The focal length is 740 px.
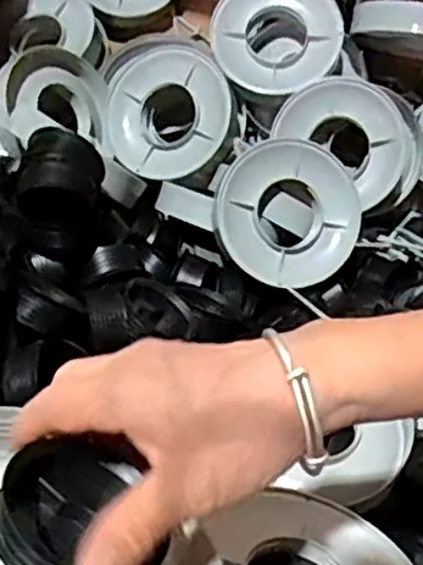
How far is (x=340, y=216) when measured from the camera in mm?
816

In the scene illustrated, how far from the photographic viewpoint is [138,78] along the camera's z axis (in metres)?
0.936

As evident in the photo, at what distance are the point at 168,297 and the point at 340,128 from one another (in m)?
0.361

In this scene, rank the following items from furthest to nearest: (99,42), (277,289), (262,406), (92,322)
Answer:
(99,42) > (277,289) > (92,322) > (262,406)

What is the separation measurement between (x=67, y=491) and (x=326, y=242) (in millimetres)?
534

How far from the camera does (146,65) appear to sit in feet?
3.039

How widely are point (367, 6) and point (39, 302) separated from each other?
575 millimetres

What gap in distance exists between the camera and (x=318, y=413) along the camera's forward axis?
11.07 inches

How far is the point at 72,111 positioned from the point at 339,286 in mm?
417

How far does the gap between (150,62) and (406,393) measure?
723 mm

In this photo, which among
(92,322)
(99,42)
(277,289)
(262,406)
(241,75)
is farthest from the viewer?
(99,42)

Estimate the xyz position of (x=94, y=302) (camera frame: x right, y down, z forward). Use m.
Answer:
(-0.104, 0.018, 0.667)

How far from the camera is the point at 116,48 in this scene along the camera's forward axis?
1.074 m

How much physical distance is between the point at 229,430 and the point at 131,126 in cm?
70.9

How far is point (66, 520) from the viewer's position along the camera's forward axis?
333 mm

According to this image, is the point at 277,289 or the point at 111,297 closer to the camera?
the point at 111,297

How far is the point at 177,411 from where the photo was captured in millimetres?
275

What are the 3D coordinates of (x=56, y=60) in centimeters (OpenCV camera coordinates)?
(-19.2, -27.6, 94.8)

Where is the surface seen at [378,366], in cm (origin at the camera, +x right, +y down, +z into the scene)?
(6.5, 3.3, 28.3)

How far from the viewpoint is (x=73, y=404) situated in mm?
299

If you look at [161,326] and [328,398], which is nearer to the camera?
[328,398]

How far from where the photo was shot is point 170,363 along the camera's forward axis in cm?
29.1

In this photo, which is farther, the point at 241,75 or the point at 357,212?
the point at 241,75
